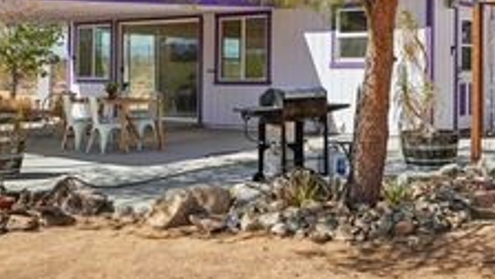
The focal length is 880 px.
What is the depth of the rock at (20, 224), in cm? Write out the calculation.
Edge pixels: (5, 224), (39, 224)
Real size: about 30.3 cm
Apparent size = 39 - 5 = 34 px
Depth = focal length * real size / apparent size = 880 * 30.3 / 34 = 784.2 cm
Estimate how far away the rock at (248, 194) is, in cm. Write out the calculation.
Edge pixels: (231, 194), (262, 192)
Real size: about 29.8 cm
Apparent size = sqrt((262 - 231)^2 + (194 - 192)^2) = 31 px
Depth = focal length * real size / apparent size = 880 * 29.8 / 31 = 845.9 cm
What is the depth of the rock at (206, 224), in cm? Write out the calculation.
Edge pixels: (190, 223), (227, 224)
Real size: about 31.9 cm
Apparent size = sqrt((227 - 190)^2 + (224 - 223)^2) = 37 px
Depth = focal length * real size / apparent size = 880 * 31.9 / 37 = 758.7 cm
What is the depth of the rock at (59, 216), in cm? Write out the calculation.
Edge pixels: (39, 218), (74, 218)
Real size: about 32.7 cm
Apparent size = 74 - 39 = 35 px
Depth = focal length * real size / apparent size = 880 * 32.7 / 35 = 822.2 cm
